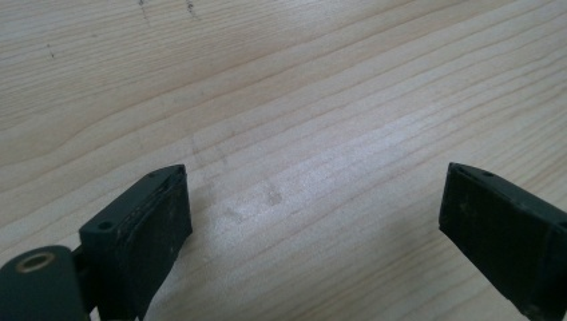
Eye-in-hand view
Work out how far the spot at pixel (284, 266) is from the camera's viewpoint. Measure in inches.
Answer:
Maybe 4.0 inches.
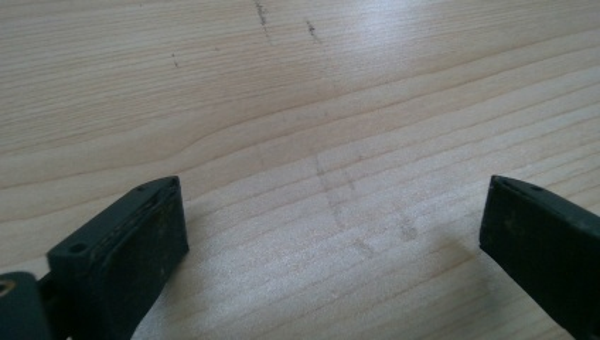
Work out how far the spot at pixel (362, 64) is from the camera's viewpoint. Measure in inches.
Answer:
Maybe 5.3 inches.
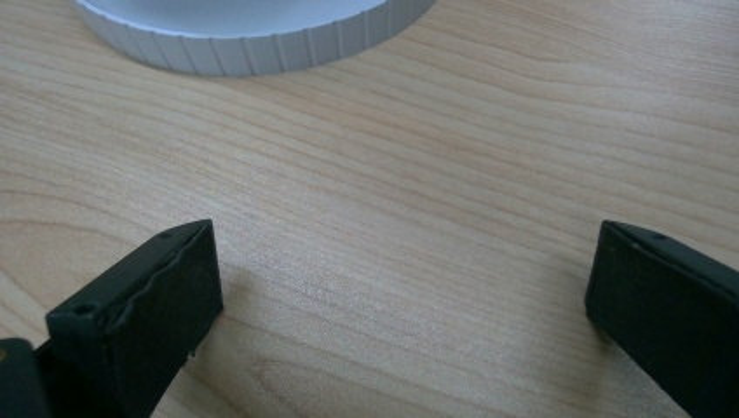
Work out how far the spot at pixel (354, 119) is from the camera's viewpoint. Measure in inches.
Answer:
Maybe 4.8 inches.
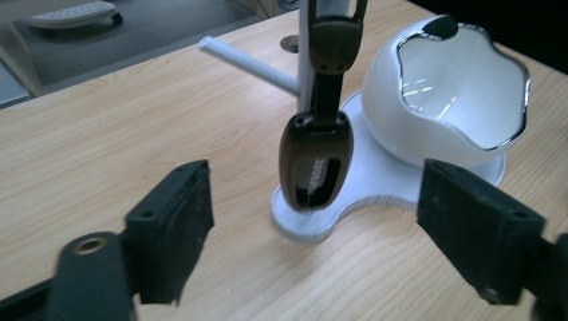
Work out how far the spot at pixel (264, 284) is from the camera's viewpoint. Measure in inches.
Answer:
Maybe 8.7 inches.
